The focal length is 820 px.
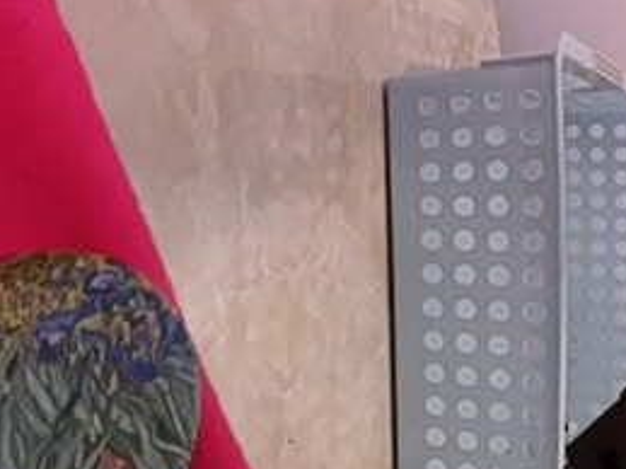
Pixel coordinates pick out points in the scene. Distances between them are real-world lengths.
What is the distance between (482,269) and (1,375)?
288 millimetres

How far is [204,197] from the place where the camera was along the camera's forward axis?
270 mm

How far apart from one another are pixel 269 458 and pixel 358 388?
71 millimetres

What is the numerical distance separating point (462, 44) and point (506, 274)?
17.2cm

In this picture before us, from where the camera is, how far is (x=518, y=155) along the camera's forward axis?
1.123 ft

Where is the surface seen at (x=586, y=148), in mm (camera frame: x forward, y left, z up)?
(516, -172, 57)

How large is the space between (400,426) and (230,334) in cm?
13.4

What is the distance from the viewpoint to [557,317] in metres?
0.34

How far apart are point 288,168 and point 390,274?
0.312 ft

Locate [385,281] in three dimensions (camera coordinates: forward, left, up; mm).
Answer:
(381, -33, -21)

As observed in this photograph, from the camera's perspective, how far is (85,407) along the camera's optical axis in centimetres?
8.6

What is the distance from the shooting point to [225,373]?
0.28 meters

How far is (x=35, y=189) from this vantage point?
4.53 inches

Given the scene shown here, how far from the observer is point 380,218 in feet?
1.23

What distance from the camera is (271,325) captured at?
0.30m

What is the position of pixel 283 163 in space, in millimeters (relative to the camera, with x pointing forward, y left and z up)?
(309, 11, 26)

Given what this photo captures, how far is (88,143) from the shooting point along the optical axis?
12.2 cm
